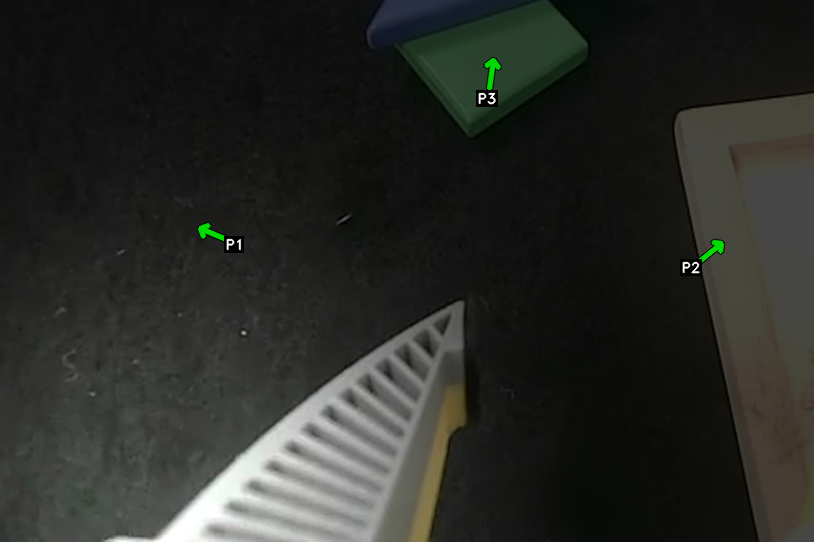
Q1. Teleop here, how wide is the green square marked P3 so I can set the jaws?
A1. 2.2 centimeters.

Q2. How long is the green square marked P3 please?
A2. 3.5 centimeters.

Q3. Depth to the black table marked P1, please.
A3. 17.1 centimeters.

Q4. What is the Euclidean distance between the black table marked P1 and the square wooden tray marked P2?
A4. 11.6 centimeters.

